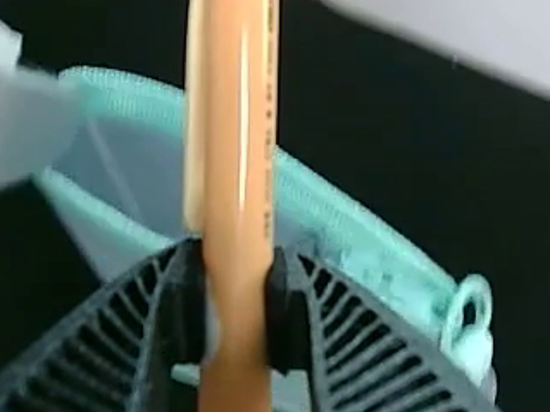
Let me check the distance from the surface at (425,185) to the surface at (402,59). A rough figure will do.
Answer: Around 12 centimeters.
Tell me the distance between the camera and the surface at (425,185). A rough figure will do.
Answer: Around 49 centimeters.
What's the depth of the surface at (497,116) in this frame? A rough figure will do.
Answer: Around 53 centimeters.
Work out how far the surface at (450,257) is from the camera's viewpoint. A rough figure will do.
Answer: Around 46 centimeters.
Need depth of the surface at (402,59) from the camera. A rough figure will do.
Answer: Around 56 centimeters.
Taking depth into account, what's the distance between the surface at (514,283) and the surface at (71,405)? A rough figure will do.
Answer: Around 38 centimeters.
